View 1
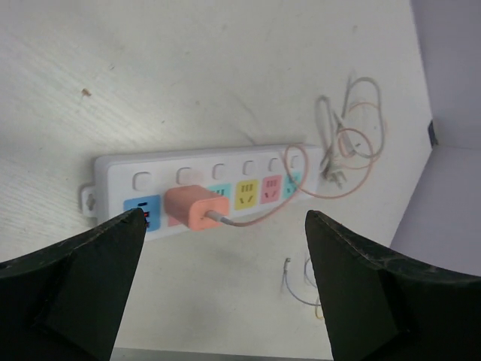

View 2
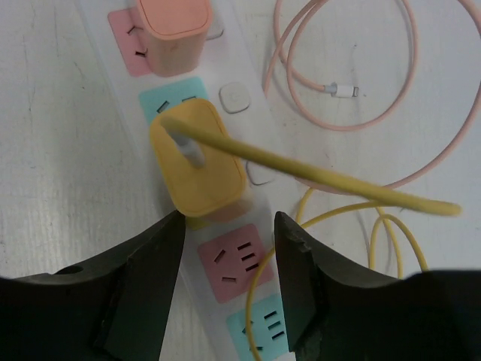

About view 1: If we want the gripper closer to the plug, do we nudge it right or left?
left

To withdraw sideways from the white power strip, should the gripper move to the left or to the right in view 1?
left

